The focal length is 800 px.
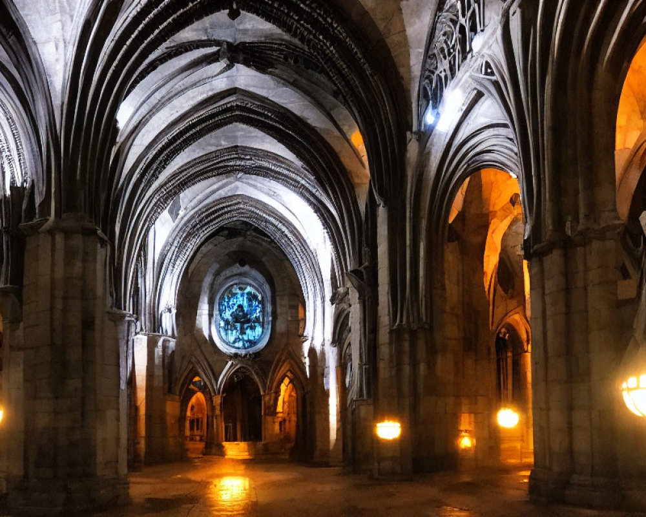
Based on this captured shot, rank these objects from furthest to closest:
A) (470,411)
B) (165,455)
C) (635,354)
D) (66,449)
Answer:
(165,455), (470,411), (66,449), (635,354)

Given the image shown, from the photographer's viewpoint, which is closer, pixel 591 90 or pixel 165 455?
pixel 591 90

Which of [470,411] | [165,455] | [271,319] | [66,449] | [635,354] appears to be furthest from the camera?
[271,319]

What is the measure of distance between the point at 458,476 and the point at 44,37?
445 inches

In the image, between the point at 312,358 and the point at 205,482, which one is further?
the point at 312,358

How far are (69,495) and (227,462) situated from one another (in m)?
16.0

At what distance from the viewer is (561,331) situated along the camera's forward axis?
34.2 feet

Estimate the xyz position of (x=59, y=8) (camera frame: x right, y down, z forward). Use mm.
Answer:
(-4715, -4483, 14289)

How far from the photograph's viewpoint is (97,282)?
46.4 ft

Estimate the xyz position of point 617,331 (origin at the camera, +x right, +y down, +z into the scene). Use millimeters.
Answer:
(3647, 907, 9867)

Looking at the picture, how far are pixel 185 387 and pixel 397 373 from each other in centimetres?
1941

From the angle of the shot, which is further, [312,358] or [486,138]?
[312,358]

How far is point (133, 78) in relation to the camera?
16.9m

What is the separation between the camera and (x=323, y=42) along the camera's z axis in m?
17.3

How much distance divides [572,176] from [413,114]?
684cm

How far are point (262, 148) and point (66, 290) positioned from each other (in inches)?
513

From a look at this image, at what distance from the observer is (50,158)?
1455cm

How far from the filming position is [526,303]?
76.0ft

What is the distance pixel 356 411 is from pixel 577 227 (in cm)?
1150

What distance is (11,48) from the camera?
573 inches

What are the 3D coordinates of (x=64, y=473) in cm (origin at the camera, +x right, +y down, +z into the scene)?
(-428, 355, 1319)

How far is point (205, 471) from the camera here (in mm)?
22844

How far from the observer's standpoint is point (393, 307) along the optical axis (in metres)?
17.2
